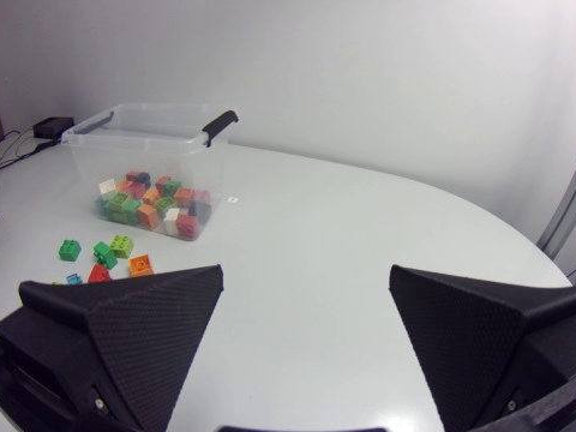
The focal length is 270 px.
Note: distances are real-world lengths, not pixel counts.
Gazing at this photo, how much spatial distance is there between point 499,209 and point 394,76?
533mm

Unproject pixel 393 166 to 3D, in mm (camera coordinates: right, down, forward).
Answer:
(285, -135, 696)

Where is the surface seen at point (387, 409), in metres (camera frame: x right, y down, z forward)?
(0.102, 0.214, 0.228)

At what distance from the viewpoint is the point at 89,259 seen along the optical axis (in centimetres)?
35.9

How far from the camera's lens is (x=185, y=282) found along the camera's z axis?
78 mm

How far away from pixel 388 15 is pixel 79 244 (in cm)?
79.8

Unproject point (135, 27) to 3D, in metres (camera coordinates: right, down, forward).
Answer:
(-0.508, -0.590, 0.615)

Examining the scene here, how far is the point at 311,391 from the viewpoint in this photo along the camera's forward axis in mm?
250

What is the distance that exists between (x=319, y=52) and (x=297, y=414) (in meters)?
0.70

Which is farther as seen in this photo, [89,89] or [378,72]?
[89,89]

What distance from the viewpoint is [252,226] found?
0.47m

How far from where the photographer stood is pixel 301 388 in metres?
0.25

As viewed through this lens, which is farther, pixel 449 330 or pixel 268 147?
pixel 268 147

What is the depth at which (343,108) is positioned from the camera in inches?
25.35

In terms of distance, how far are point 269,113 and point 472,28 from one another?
1.922 feet

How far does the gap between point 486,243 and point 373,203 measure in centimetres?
27.3

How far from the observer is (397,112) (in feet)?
2.01

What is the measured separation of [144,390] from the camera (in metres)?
0.05

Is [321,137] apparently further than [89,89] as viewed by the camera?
No

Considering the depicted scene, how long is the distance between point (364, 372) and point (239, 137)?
0.68 meters

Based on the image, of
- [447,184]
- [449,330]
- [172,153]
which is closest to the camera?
[449,330]

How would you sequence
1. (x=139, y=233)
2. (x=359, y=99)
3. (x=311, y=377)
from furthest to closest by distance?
(x=359, y=99) > (x=139, y=233) > (x=311, y=377)

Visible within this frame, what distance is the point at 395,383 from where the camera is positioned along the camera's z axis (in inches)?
10.03
